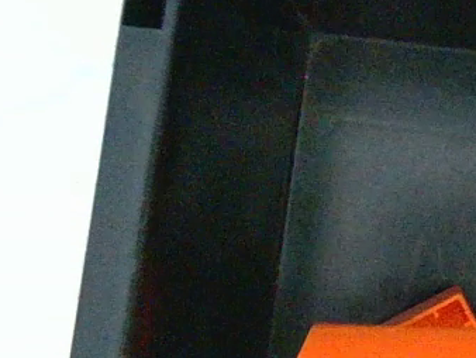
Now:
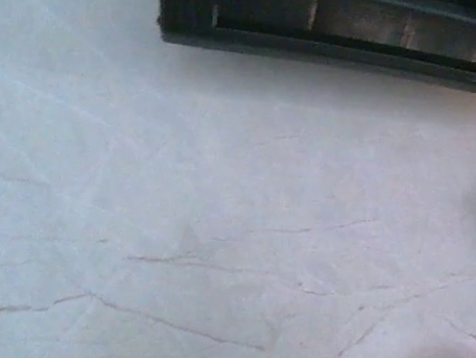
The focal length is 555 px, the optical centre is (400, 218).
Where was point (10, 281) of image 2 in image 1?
out of view
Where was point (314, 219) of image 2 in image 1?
out of view
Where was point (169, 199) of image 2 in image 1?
out of view
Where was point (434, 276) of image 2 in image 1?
out of view
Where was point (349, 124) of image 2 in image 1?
out of view
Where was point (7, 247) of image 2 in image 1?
out of view
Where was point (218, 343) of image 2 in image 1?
out of view
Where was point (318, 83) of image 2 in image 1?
out of view
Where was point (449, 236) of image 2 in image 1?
out of view
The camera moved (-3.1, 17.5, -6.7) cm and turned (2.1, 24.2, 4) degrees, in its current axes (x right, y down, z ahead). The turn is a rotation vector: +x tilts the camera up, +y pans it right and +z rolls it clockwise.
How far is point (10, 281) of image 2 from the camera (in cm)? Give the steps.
In image 1: out of view, so can't triangulate
Depth ≈ 17.0 cm
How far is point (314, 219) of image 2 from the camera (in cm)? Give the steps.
In image 1: out of view, so can't triangulate
Depth ≈ 20.4 cm
